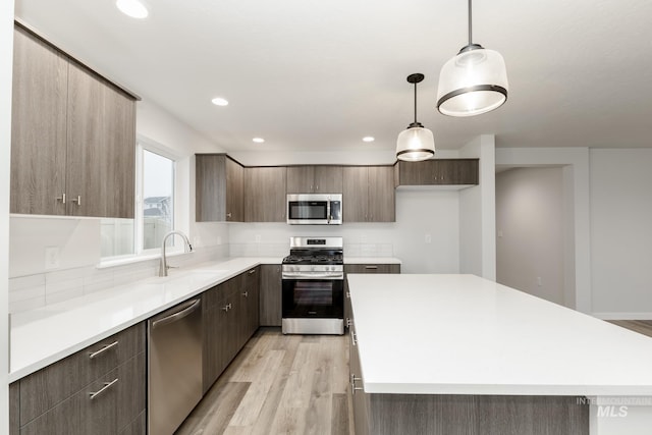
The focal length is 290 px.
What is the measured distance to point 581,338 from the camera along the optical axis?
1.08m

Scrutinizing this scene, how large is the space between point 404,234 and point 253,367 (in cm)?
271

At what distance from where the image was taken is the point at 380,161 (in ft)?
14.3

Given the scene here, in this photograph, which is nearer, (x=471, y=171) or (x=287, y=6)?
(x=287, y=6)

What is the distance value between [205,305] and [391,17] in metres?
2.21

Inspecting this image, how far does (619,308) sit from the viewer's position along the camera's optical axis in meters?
4.23

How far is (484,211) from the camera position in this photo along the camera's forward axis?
11.8ft

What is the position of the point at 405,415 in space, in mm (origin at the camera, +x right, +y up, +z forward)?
(243, -600, 884)

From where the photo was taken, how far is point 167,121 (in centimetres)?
287

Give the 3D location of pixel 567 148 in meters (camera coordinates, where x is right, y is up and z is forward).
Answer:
(3.48, 1.00, 4.18)

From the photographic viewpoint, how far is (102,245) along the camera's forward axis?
2.15 meters

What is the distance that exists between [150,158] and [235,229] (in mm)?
1787

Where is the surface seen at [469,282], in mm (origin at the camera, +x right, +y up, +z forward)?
(1061, -483, 2158)

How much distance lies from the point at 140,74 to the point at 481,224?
12.4ft

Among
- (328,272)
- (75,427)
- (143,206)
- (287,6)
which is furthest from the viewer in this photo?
(328,272)

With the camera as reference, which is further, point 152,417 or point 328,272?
point 328,272

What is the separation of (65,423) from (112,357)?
264mm

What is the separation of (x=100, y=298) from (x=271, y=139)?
2611 mm

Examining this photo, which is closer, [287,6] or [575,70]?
[287,6]

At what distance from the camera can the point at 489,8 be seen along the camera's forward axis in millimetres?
1490

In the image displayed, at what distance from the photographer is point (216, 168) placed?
11.0ft

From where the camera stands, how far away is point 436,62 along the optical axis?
199 centimetres

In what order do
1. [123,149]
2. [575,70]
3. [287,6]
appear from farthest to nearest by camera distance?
1. [575,70]
2. [123,149]
3. [287,6]
